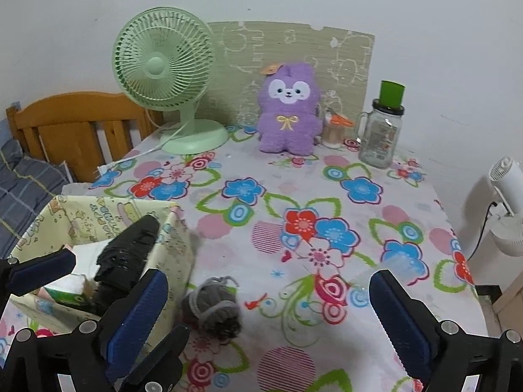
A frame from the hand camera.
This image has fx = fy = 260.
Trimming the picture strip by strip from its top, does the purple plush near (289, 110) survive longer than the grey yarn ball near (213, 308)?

no

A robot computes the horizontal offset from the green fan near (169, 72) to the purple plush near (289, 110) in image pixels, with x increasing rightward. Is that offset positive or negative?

positive

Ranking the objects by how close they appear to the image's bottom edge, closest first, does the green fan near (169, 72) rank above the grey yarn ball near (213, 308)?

no

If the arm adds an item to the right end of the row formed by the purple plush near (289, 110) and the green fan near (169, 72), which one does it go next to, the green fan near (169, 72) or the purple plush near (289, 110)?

the purple plush

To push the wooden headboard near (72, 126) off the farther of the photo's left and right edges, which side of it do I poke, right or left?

left

